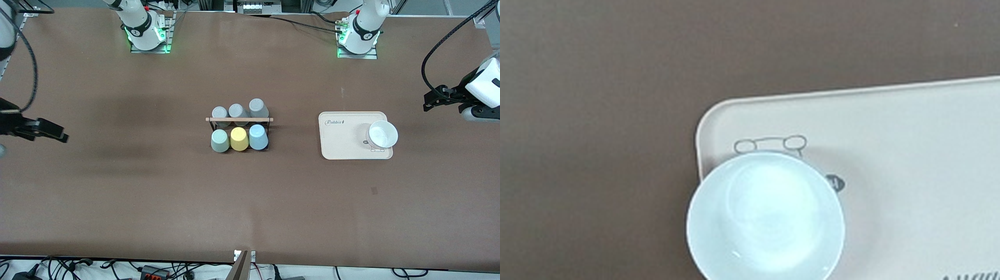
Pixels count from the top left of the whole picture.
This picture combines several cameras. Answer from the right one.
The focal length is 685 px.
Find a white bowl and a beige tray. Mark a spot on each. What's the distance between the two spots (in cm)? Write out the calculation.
White bowl: pixel (764, 227), depth ≈ 55.3 cm
Beige tray: pixel (993, 161), depth ≈ 55.5 cm
Difference in the image plane ≈ 19.4 cm
Depth difference = 55.5 - 55.3 = 0.2 cm
Straight-line distance = √(difference in the image plane² + depth difference²) = √(19.4² + 0.2²) = 19.4 cm
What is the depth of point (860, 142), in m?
0.56
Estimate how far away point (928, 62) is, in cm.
54.7
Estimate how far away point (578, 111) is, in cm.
55.9
